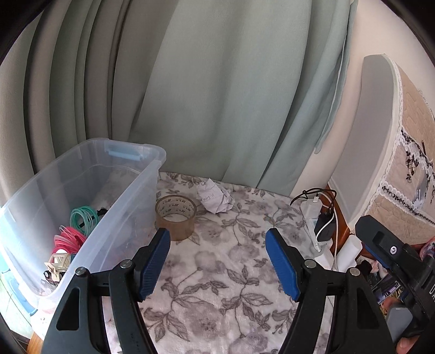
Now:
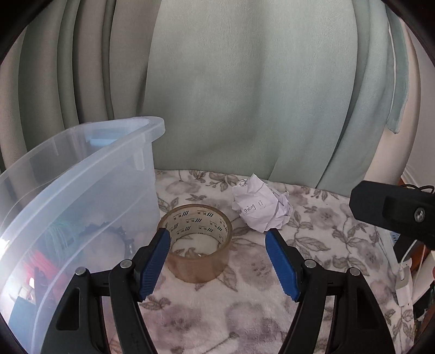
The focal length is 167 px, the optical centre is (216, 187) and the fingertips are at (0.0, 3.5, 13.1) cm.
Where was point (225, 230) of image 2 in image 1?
[192, 210]
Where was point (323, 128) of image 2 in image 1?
[259, 150]
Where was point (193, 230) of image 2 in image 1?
[173, 211]
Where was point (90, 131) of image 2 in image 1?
[108, 145]
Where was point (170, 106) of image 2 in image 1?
[157, 127]
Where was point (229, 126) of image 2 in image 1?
[196, 145]
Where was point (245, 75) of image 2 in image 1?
[210, 114]
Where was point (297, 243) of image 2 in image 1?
[237, 221]
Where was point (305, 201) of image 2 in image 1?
[247, 197]
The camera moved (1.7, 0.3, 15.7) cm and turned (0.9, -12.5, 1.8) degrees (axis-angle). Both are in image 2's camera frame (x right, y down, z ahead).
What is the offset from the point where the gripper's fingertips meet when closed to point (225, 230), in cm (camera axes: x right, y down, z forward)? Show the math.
Same point in image 1: (192, 210)
Lens distortion: too large to triangulate
Depth by eye ≈ 19.1 cm
Right of the camera ≈ 1.1 cm
Down from the camera ≈ 5.2 cm
Offset = (right, down, depth) − fingertips = (1.1, 5.2, 19.1) − (0.0, 3.5, 13.1) = (1.1, 1.7, 6.0) cm
If I closed now, would that point be between the fingertips? no
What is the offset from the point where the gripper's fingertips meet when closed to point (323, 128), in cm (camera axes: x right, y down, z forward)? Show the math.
Same point in image 1: (259, 150)
Lens distortion: too large to triangulate
Depth by eye ≈ 22.1 cm
Right of the camera ≈ 17.8 cm
Down from the camera ≈ -9.7 cm
Offset = (right, down, depth) − fingertips = (17.8, -9.7, 22.1) − (0.0, 3.5, 13.1) = (17.8, -13.2, 9.0) cm
If I closed now, would that point be between the fingertips? no
